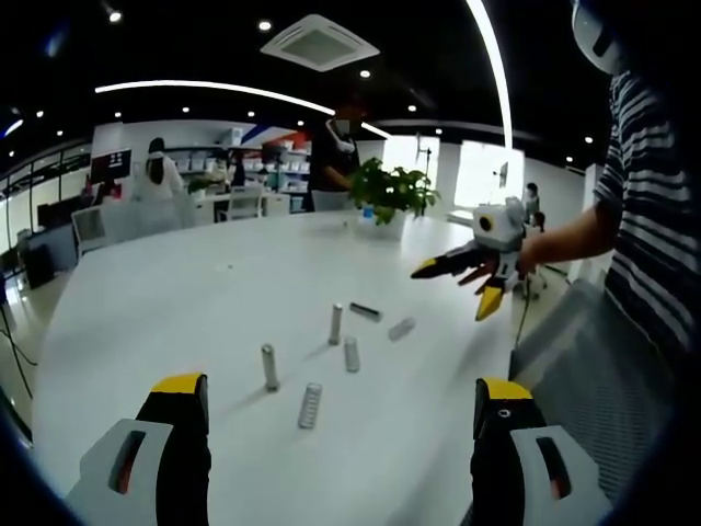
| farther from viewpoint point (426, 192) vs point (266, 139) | point (266, 139) |
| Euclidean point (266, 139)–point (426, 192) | 4877 mm |
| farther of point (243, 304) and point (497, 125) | point (497, 125) |
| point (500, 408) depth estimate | 67 mm |
